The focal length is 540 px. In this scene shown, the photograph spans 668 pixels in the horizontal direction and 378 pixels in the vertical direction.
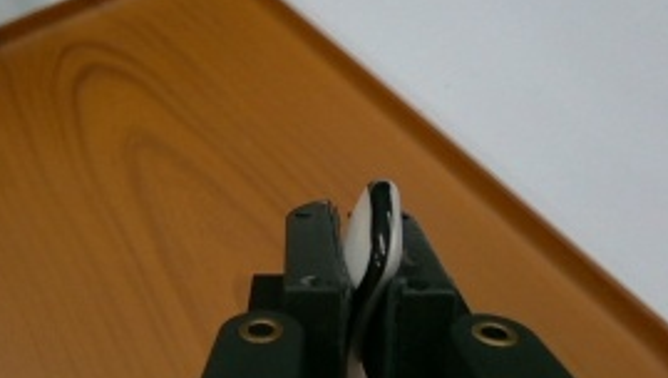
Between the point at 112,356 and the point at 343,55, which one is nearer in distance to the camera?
the point at 112,356

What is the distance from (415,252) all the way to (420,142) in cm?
18.6

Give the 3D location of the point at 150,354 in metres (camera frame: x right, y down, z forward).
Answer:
(-0.073, 0.066, 0.208)

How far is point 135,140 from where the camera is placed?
10.83 inches

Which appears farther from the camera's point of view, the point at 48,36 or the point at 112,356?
the point at 48,36

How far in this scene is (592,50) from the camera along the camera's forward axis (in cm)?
32.0

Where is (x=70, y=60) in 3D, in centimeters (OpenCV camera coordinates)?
(-15.8, -7.7, 31.3)

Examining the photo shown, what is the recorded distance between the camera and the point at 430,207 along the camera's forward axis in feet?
0.818

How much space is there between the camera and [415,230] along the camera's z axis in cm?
9.7

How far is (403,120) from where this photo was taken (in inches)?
10.92

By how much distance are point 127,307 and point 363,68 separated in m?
0.169

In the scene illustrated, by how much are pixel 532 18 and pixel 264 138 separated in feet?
0.602

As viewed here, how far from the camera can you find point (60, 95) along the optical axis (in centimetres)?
29.6

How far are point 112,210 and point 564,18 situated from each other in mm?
282

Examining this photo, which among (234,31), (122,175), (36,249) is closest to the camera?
(36,249)

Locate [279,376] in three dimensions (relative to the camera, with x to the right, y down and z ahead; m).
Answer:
(-0.006, 0.022, 0.061)

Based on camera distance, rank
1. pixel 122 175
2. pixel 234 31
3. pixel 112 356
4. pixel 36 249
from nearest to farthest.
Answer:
pixel 112 356 → pixel 36 249 → pixel 122 175 → pixel 234 31

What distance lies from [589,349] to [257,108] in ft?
0.622

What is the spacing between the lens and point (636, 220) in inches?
9.90

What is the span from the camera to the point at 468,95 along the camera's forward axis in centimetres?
29.8

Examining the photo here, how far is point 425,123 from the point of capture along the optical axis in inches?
10.61

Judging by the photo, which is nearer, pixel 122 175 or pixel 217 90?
pixel 122 175
